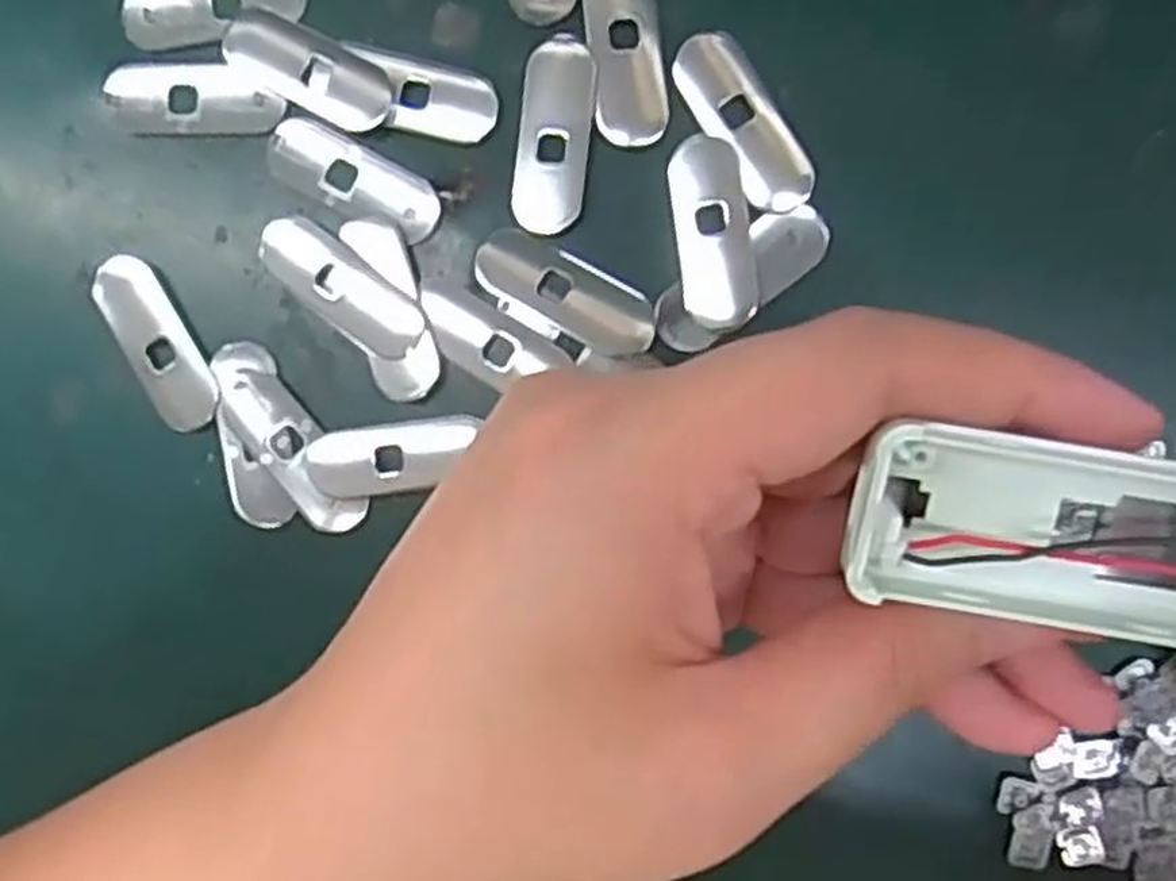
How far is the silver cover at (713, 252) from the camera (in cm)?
26.9
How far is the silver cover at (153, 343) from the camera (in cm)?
28.3
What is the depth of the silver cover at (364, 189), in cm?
27.8
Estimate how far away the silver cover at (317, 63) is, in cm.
27.5
